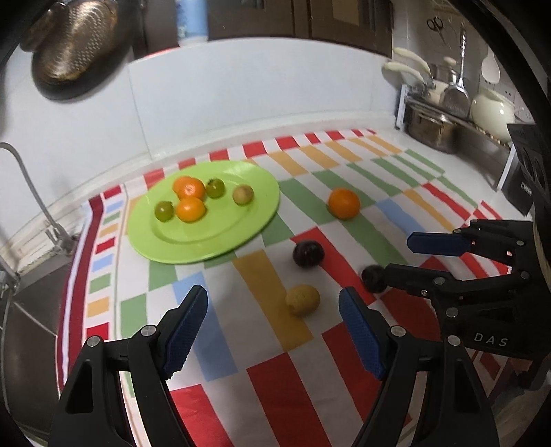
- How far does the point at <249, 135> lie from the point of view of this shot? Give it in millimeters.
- It's roughly 399 millimeters from the lens.
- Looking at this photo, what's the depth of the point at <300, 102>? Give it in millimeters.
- Depth: 410 millimeters.
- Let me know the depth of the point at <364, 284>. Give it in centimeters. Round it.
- Estimated at 18 centimeters.
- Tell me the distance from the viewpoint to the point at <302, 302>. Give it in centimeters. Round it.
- 16 centimeters or so.
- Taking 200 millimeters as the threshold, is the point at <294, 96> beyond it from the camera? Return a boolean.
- true
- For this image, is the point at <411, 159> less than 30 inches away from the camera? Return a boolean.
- true
